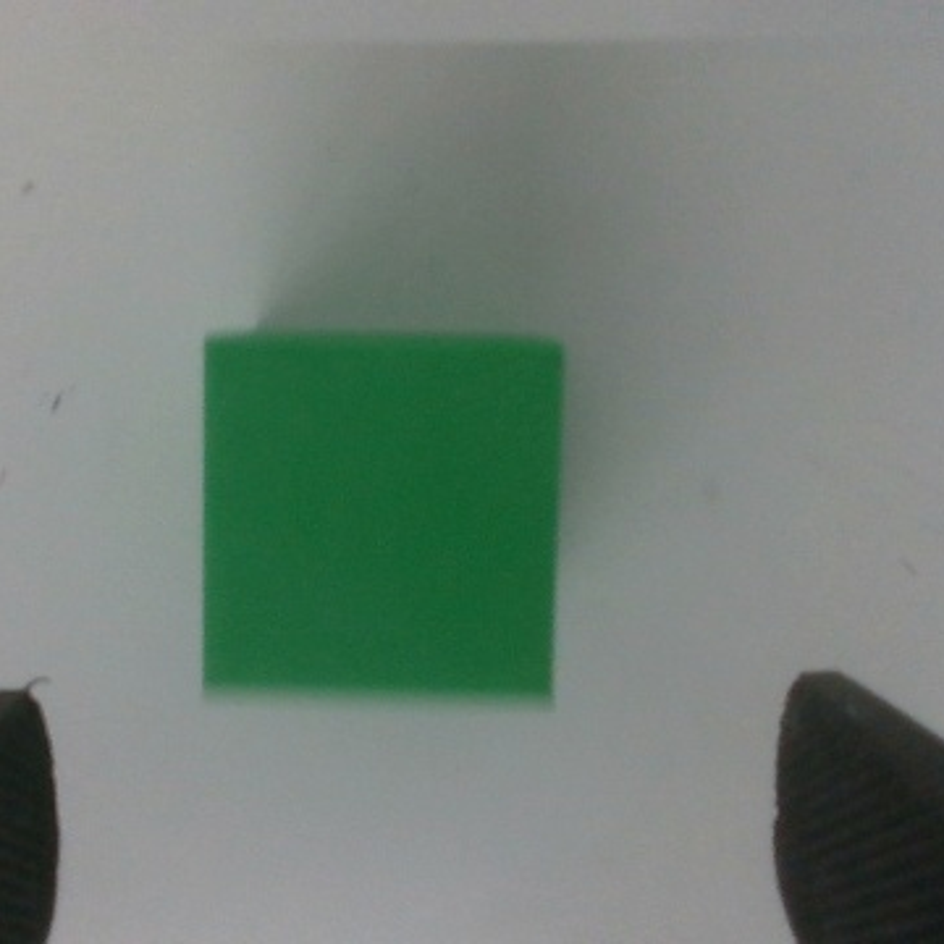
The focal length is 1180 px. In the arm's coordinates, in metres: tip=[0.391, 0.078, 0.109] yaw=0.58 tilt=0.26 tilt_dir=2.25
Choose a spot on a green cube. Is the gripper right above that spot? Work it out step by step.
Green cube: pixel (381, 433)
Spot straight below the gripper: (419, 650)
Offset right in the image ≈ -0.004 m
Offset up in the image ≈ 0.029 m
Image right, in the arm's axes = (cos(yaw), sin(yaw)) = (cos(0.58), sin(0.58)) = (0.836, 0.548)
Image up, in the arm's axes = (-sin(yaw), cos(yaw)) = (-0.548, 0.836)
Move = offset right × image right + offset up × image up = -0.004 × (0.836, 0.548) + 0.029 × (-0.548, 0.836) = (-0.019, 0.022) m
Goal = tip + move = (0.391, 0.078) + (-0.019, 0.022) = (0.372, 0.100) m
Distance to move = √((-0.019)² + 0.022²) = 0.029 m
Lined up (within 0.02 m)? 0.029 ≥ 0.02, so no
